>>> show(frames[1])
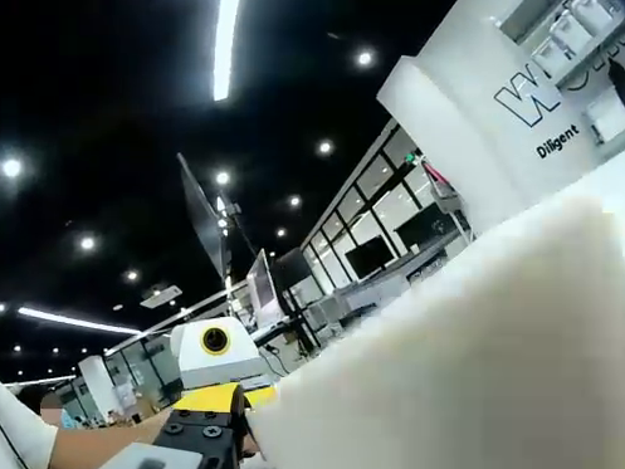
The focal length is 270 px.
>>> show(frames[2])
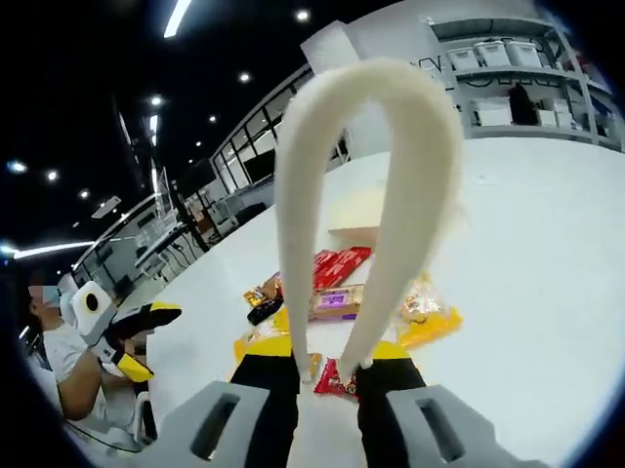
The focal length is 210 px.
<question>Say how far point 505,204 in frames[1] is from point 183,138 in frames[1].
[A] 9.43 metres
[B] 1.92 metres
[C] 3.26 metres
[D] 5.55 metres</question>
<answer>C</answer>
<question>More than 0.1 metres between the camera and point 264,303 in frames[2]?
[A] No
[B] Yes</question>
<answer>B</answer>
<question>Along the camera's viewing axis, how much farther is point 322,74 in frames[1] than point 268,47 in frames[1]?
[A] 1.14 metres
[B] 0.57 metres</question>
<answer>B</answer>
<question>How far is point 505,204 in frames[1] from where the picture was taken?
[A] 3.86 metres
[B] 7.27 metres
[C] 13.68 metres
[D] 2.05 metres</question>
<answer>D</answer>
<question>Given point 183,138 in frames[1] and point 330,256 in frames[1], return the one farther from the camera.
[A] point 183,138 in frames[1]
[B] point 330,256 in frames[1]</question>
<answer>B</answer>
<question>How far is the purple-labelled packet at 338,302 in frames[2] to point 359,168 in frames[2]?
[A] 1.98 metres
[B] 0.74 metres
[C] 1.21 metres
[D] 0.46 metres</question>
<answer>B</answer>
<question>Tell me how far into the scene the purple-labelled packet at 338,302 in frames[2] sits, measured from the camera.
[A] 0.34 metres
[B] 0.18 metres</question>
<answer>B</answer>
